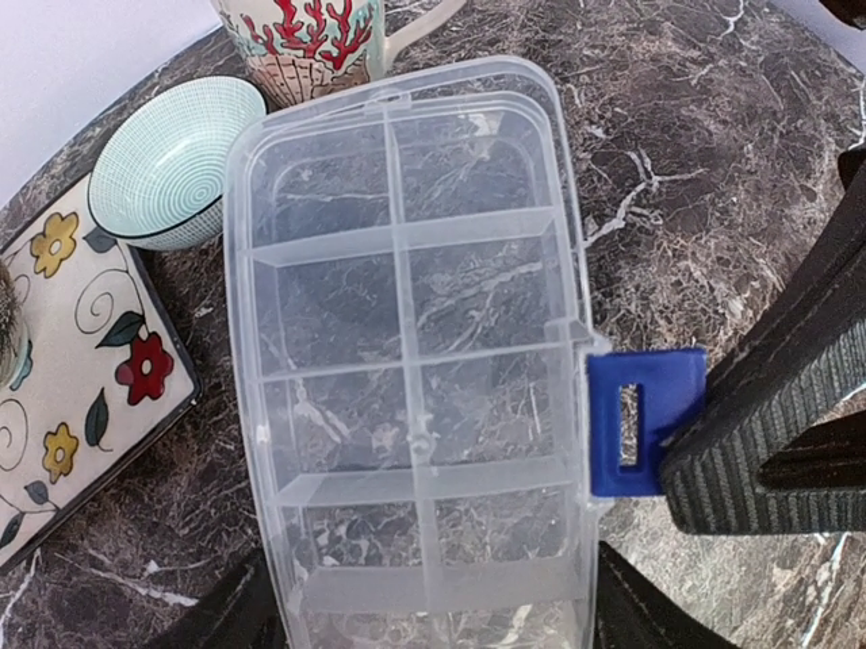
Query: Using screen coordinates where y increases downward, is the dy needed to move a cursor from the floral tile near [106, 379] to the coral-printed mug positive or negative?
A) negative B) positive
Result: A
Query: Would a leftward swipe starting at the coral-printed mug, as seen by the camera, head toward the floral tile near [106, 379]?
A) yes B) no
Result: A
Query: Filling the blank in 'the blue latch is to the ___ of the floral tile near [106, 379]', which word makes it true, left or right?
A) left B) right
Result: B
Query: Sweeping your eyes left to right across the picture, which one do you see second, the coral-printed mug or the blue latch?
A) the coral-printed mug B) the blue latch
Result: B
Query: In standard image coordinates, where y grows downward, which of the coral-printed mug or the floral tile near [106, 379] has the larger y value?
A) the floral tile B) the coral-printed mug
Result: A
